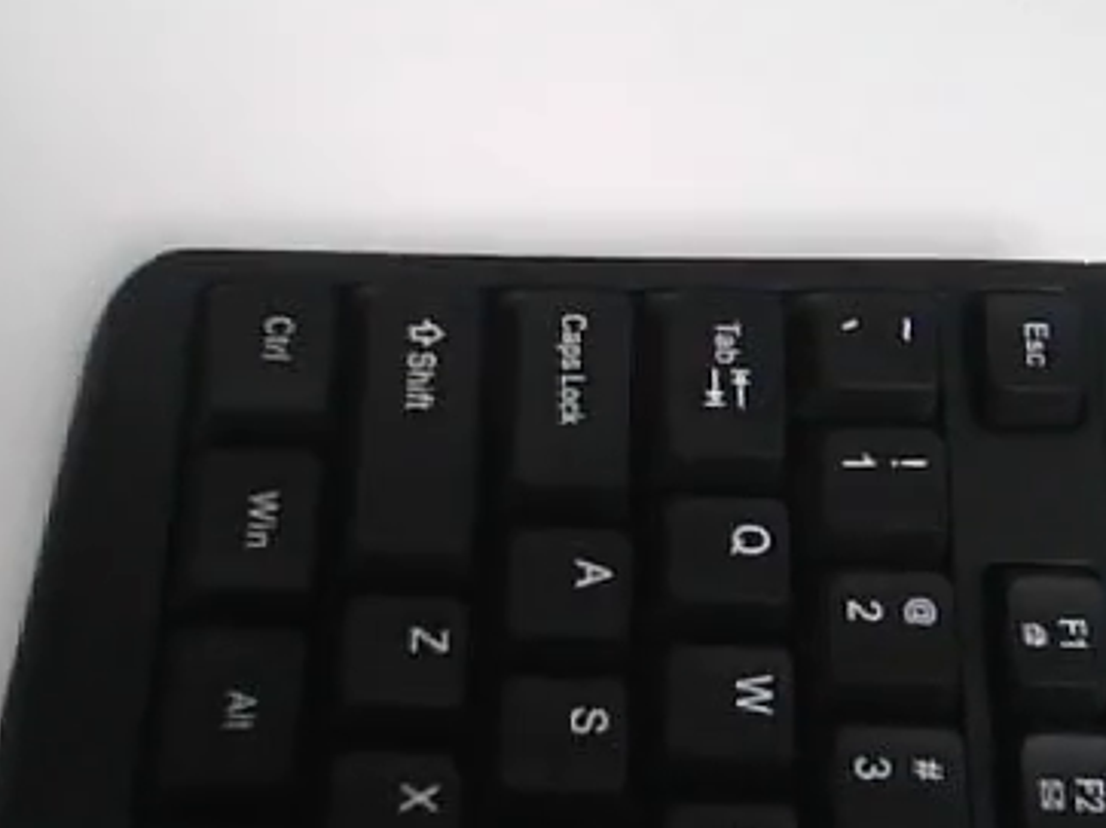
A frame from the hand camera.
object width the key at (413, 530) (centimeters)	1.5
